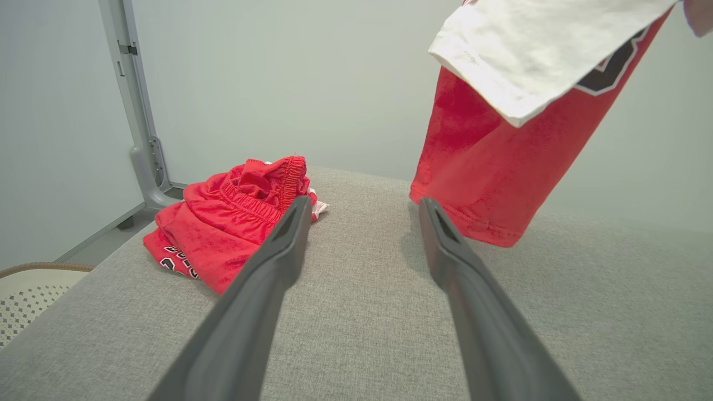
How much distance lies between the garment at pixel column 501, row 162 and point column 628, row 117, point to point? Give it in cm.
It comes to 70.2 centimetres.
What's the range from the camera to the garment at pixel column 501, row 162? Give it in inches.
It's 8.9 inches away.
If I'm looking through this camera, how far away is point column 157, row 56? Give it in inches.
Its depth is about 28.4 inches.
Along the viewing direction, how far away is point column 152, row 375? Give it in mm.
The camera is 177 millimetres from point column 152, row 375.
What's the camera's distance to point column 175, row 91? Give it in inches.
About 30.0 inches from the camera.
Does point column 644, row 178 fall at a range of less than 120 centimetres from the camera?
Yes
